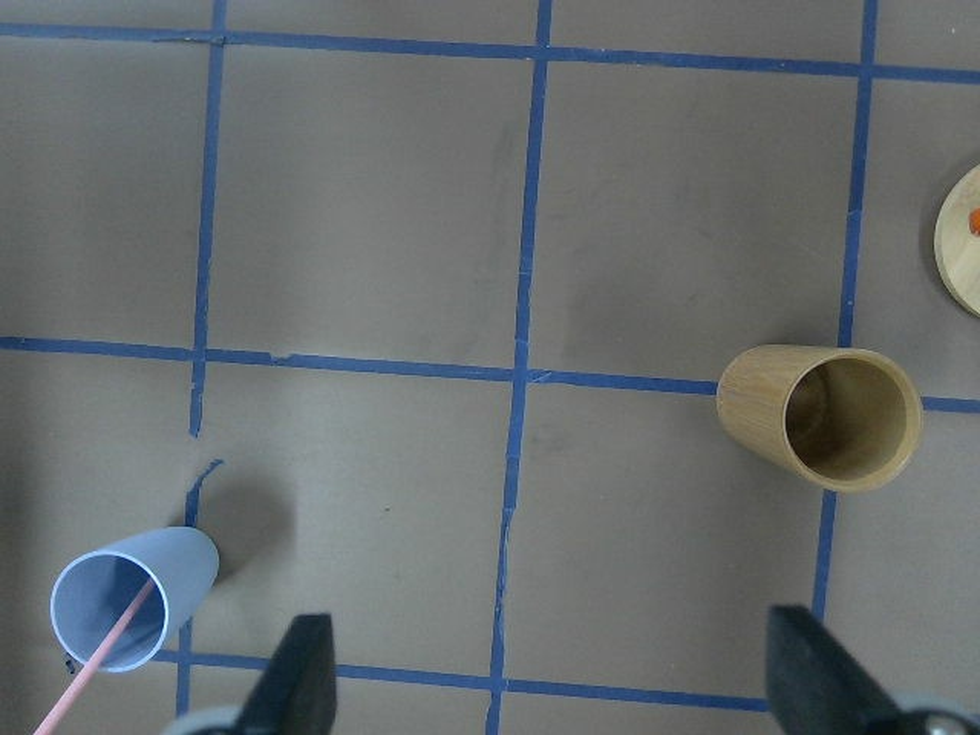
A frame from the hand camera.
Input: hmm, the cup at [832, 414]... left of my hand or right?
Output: With respect to the fingers, the cup at [832, 414] is located on the right.
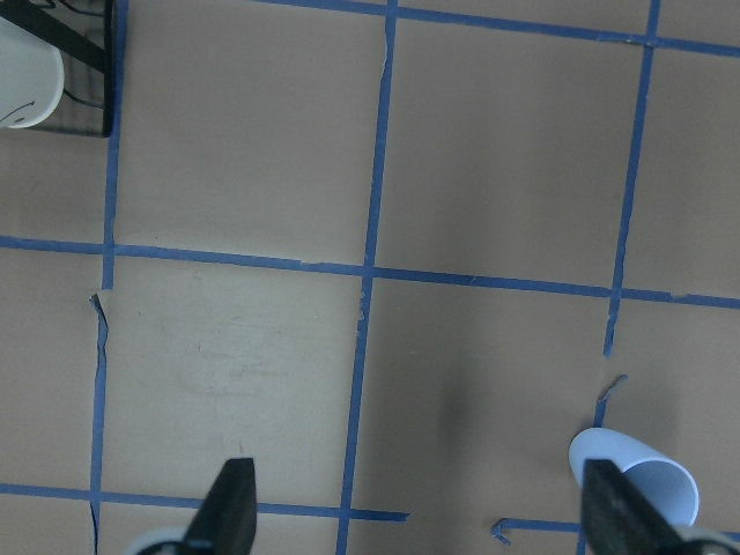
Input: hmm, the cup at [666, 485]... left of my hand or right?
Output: With respect to the fingers, the cup at [666, 485] is located on the right.
